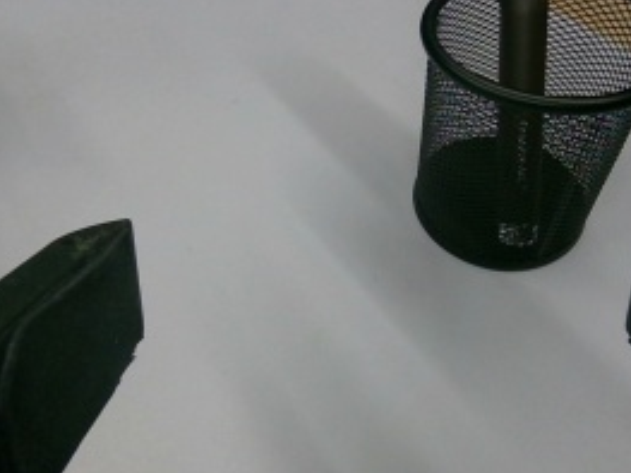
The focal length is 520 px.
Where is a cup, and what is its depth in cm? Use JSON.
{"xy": [538, 126], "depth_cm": 17.2}
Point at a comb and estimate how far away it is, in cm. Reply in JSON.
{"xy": [521, 30], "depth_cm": 20.0}
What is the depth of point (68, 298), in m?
0.07
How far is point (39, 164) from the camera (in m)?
0.29
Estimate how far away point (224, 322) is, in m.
0.23
